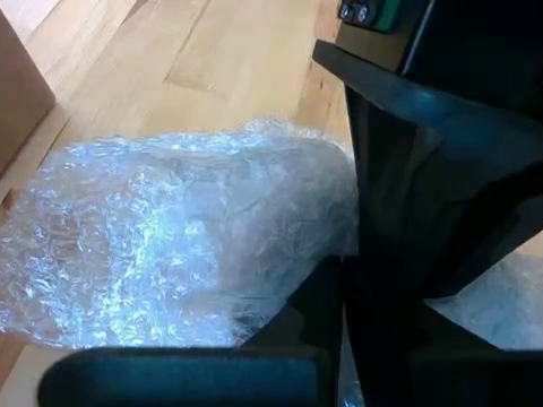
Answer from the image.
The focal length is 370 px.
1. Find the depth of pixel (x=11, y=375). Measure in m. Round it.
0.18 meters
2. Find the depth of pixel (x=471, y=60). Measure in m. Round it.
0.06 meters
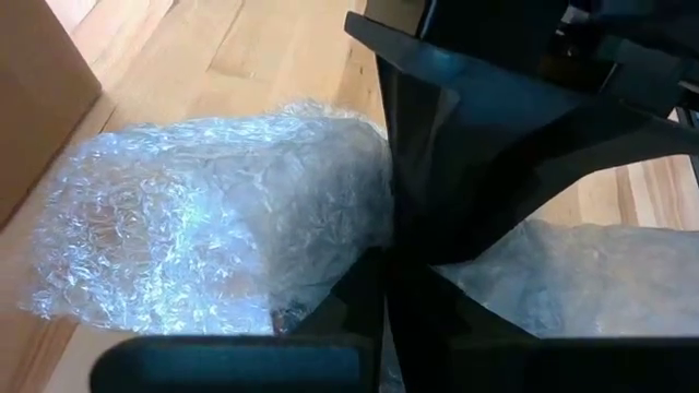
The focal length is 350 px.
3. Find the depth of pixel (x=369, y=353). Measure in m. Round it.
0.03 meters
4. Find the depth of pixel (x=37, y=67). Measure in m. Round it.
0.18 meters
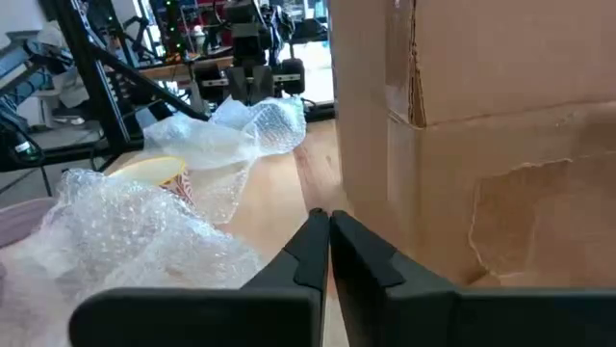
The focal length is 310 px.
5. Find the depth of pixel (x=514, y=38). Measure in m. Round it.
0.16 meters
6. Find the depth of pixel (x=154, y=221). Measure in m. Round it.
0.23 meters
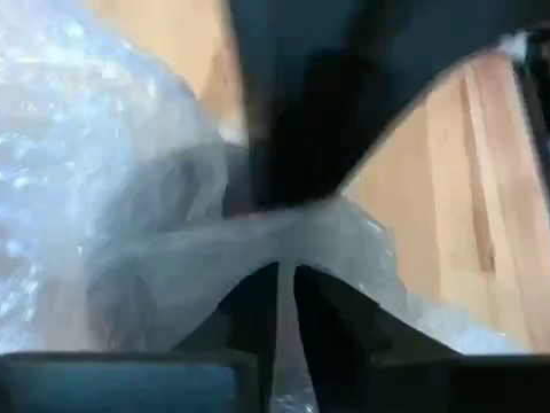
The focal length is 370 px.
7. Find the depth of pixel (x=523, y=107). Measure in m. Round it.
0.40 meters
8. Find the depth of pixel (x=306, y=143). Measure in m. Round it.
0.10 meters
